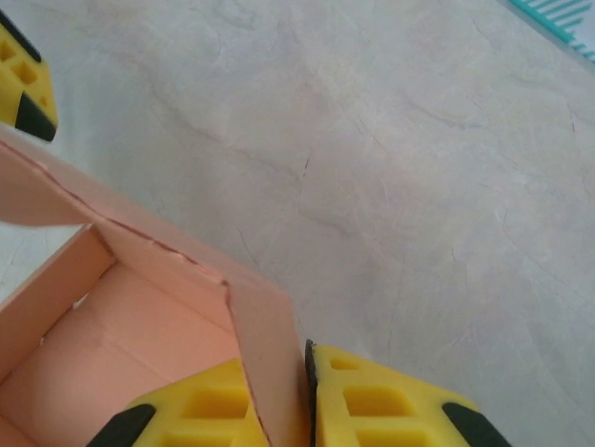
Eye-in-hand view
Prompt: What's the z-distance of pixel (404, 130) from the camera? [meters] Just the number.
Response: 0.298

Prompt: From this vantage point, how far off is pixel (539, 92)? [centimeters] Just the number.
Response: 30.9

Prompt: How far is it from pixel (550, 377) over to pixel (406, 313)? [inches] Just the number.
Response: 3.1

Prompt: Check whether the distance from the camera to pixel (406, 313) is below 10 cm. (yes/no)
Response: No

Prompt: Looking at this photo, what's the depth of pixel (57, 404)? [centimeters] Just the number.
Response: 20.1

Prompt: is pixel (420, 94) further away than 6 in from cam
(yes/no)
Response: Yes

